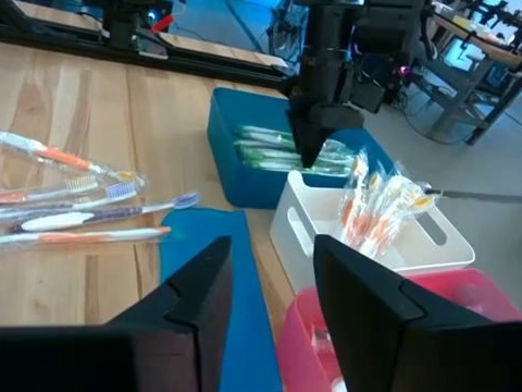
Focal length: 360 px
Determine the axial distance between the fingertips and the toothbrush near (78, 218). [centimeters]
21.5 centimeters
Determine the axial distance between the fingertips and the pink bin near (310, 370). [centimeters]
9.8 centimeters
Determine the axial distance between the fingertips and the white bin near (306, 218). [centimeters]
21.7 centimeters
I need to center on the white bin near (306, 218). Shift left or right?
right
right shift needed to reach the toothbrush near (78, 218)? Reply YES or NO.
NO
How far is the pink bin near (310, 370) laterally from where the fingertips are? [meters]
right 0.035 meters
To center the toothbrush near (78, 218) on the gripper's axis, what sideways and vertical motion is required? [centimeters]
left 17.3 centimeters and down 8.7 centimeters
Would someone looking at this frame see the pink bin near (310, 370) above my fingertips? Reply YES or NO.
NO
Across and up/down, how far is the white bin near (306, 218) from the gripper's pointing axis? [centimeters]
right 4.6 centimeters and down 8.7 centimeters
